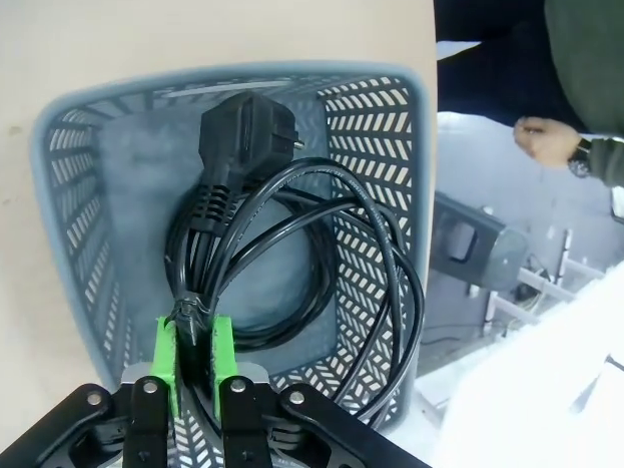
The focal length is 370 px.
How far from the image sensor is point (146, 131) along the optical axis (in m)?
0.29

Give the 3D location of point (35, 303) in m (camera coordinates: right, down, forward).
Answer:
(-0.314, 0.076, 0.327)

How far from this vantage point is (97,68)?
0.904 feet

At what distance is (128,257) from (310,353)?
218 millimetres

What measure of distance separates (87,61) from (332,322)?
36.6cm

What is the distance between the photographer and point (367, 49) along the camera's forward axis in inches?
11.00

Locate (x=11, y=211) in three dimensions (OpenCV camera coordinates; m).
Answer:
(-0.328, -0.027, 0.303)

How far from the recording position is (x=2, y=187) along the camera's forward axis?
29.6cm

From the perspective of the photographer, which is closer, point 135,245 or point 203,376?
point 203,376

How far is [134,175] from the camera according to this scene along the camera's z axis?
29.9 centimetres

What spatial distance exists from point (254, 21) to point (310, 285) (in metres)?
0.26

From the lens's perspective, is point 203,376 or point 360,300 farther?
point 360,300

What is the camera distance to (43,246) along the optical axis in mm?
313

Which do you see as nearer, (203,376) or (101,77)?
(203,376)

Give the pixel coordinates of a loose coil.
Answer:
(290, 265)

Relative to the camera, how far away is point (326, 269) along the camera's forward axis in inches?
14.04

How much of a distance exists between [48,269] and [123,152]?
0.525 feet

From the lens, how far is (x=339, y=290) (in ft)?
1.21
